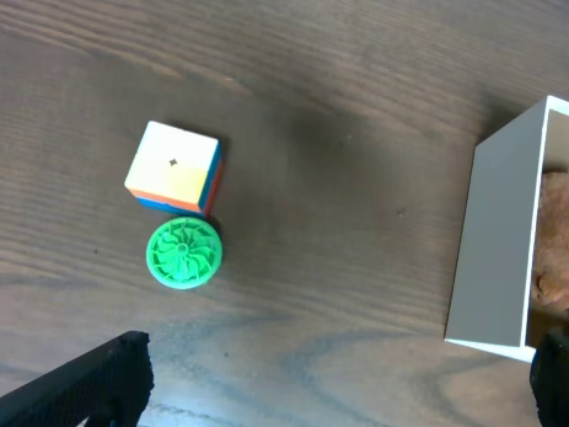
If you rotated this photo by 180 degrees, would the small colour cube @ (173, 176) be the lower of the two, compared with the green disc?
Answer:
yes
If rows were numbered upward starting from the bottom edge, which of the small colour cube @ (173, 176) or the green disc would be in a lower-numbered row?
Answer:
the green disc
